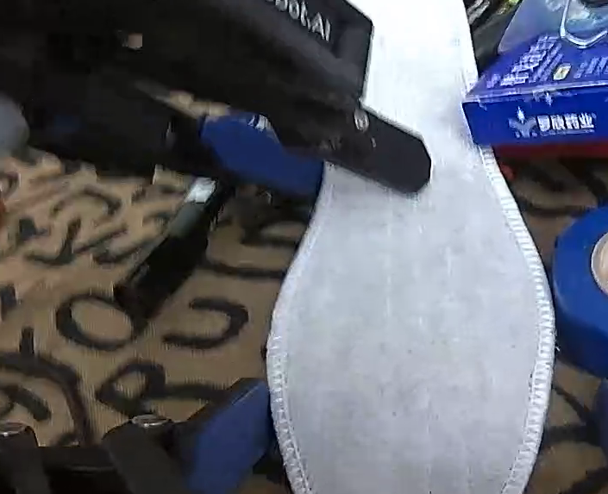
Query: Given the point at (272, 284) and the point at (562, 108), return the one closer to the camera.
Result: the point at (562, 108)
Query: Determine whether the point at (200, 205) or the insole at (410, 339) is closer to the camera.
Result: the insole at (410, 339)
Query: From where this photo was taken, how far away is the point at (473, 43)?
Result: 9.1 inches
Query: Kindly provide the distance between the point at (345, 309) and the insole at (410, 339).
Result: 0.7 inches
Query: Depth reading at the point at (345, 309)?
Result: 6.2 inches
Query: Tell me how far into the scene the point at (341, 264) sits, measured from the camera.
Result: 6.5 inches
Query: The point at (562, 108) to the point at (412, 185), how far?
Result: 2.0 inches
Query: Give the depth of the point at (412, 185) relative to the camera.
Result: 6.5 inches
